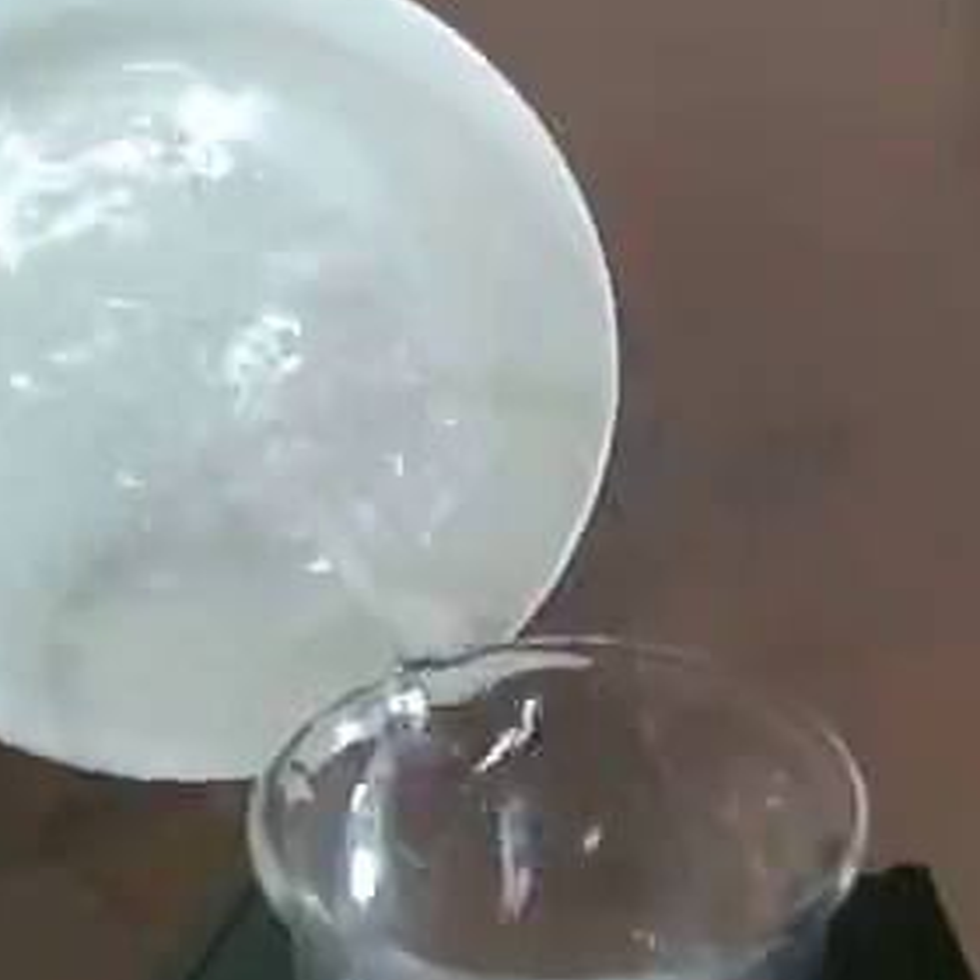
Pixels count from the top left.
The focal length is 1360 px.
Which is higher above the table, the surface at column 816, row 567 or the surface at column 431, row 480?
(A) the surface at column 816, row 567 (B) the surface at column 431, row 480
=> B
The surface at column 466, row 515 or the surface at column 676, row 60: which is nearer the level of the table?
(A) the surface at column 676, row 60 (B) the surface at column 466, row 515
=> A
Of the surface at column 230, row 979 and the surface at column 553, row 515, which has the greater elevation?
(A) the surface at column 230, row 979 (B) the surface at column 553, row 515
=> A
